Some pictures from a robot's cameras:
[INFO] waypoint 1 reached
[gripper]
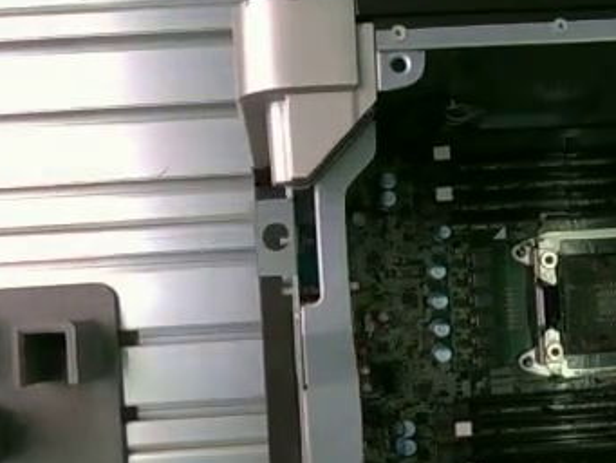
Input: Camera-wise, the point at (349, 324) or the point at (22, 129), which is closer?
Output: The point at (349, 324), by the look of it.
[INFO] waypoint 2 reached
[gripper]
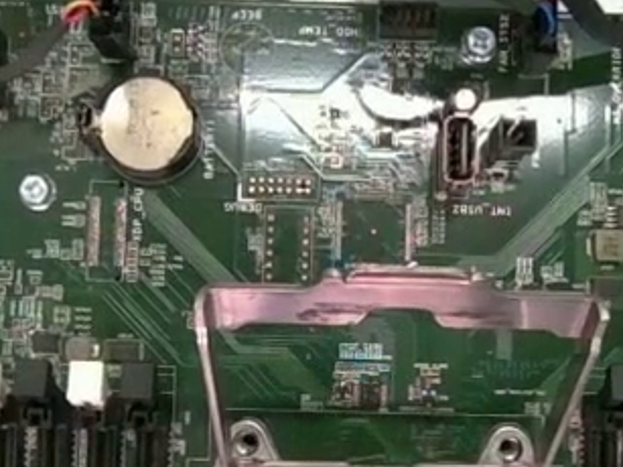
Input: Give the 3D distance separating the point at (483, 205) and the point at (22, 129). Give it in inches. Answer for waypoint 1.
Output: Approximately 9.7 in.
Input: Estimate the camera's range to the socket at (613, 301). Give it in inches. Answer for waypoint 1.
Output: Maybe 14.4 in.
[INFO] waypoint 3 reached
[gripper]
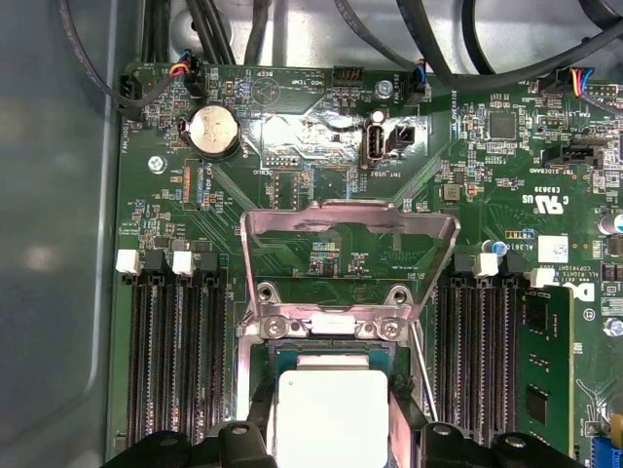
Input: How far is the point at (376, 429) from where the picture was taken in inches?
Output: That's 5.6 in.
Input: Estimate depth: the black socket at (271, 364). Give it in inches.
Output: Estimated at 6.1 in.
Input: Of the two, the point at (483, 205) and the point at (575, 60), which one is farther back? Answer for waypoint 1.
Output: The point at (483, 205) is deeper.
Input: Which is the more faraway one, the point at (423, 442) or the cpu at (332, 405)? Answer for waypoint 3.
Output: The cpu at (332, 405).
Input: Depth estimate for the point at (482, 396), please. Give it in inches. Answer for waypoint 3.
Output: Roughly 6.2 in.
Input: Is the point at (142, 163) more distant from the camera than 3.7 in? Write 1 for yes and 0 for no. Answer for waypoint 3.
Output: 1
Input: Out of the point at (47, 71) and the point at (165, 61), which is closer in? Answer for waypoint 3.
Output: Looks like the point at (47, 71).
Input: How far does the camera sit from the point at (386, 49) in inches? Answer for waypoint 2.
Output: It's roughly 7.2 in from the lens.
